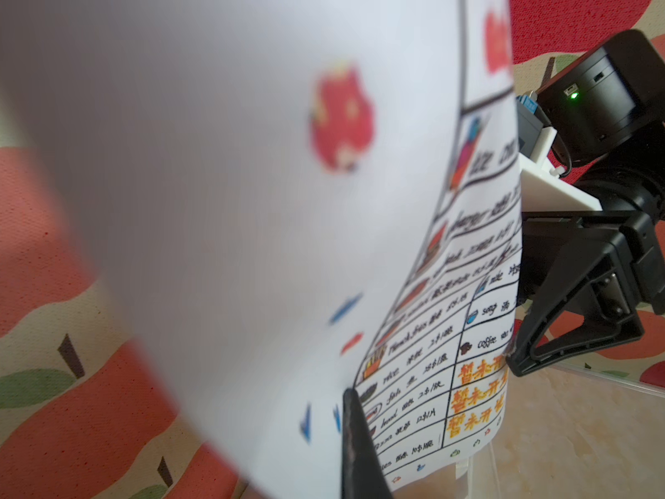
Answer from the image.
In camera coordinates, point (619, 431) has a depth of 45.2cm.
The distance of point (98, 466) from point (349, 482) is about 40.0cm.
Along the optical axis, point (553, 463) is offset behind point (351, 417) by 35.4cm.
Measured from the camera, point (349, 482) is 6.0cm away.
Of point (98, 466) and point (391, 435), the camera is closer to point (391, 435).
